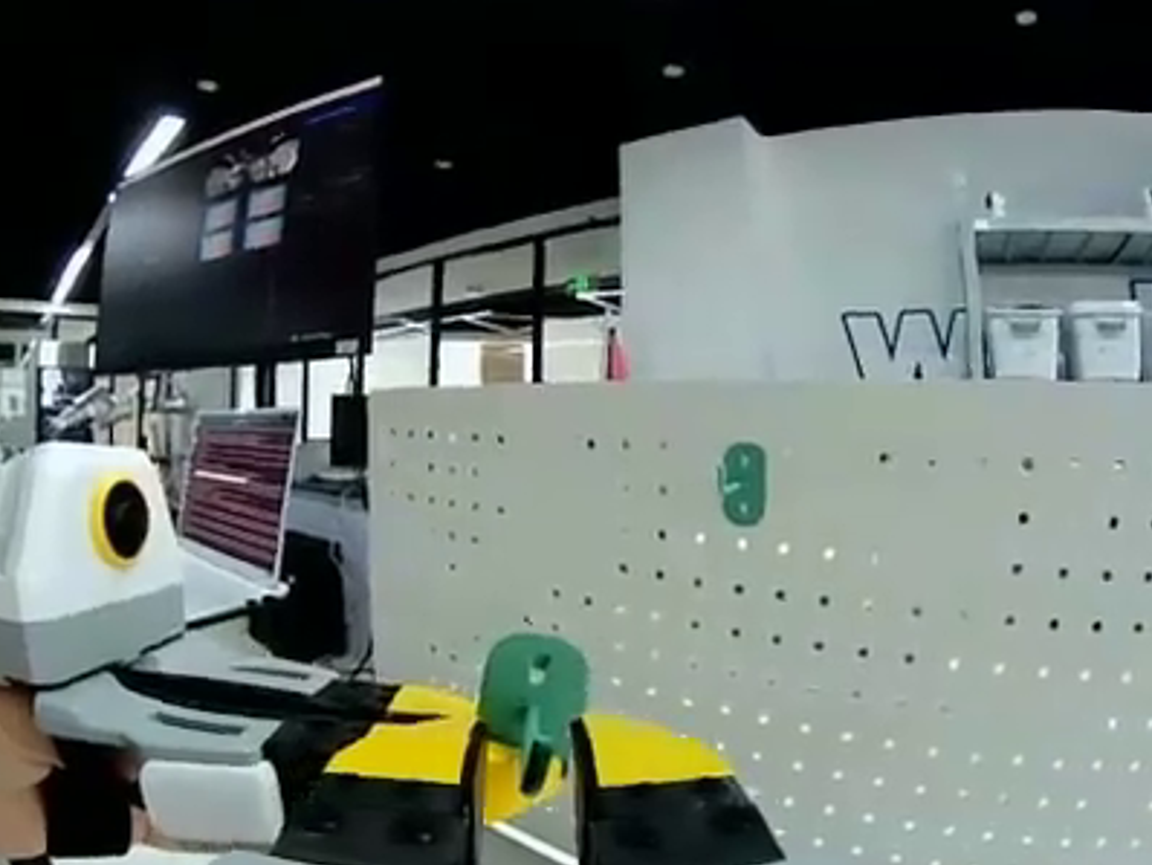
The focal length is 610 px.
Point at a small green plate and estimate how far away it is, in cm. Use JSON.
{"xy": [739, 484], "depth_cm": 32.0}
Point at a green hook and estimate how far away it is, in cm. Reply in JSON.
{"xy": [534, 698], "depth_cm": 12.1}
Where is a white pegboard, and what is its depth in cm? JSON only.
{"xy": [950, 617], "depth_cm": 24.0}
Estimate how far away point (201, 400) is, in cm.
449.3
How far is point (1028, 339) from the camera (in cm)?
150.3
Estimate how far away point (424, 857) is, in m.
0.059
